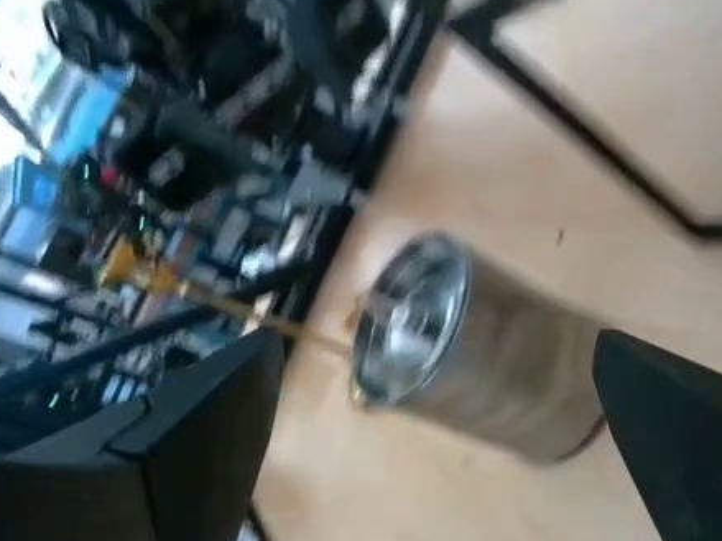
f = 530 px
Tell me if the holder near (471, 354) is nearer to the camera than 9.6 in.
yes
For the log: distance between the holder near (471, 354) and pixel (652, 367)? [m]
0.108 m
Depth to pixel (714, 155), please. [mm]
225 mm
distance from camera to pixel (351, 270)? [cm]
50.7 cm
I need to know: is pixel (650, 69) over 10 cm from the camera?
yes
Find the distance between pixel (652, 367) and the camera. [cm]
8.4 cm
